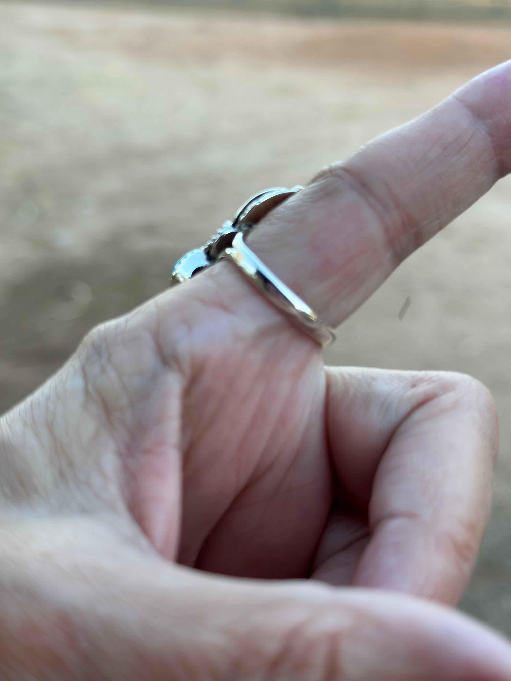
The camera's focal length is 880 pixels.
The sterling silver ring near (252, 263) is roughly 2 cm across.
